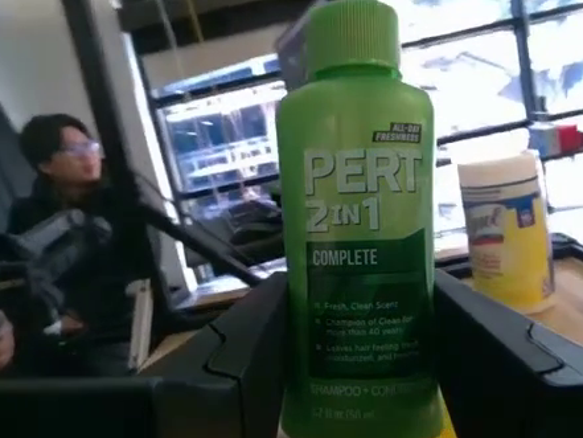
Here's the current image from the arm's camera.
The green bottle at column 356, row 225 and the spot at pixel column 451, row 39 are 146 inches apart.
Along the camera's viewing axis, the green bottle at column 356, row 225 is 3 inches out.
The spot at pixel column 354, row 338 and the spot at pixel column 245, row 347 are 1 inch apart.
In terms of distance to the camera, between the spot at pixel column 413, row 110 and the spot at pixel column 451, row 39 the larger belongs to the spot at pixel column 451, row 39.
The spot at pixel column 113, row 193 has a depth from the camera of 30 inches.
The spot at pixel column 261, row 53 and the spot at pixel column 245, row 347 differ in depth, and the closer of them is the spot at pixel column 245, row 347.
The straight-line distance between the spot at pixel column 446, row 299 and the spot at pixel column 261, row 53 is 133 inches.
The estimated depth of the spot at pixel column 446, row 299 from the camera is 3 inches.
